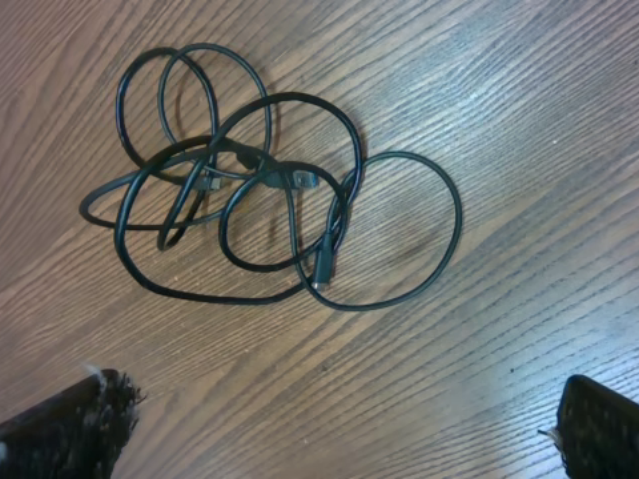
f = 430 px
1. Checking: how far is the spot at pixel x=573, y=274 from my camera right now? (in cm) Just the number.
24.9
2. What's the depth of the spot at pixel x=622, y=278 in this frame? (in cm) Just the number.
24.0
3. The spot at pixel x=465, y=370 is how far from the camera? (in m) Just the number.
0.283
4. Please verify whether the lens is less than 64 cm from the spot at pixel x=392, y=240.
yes
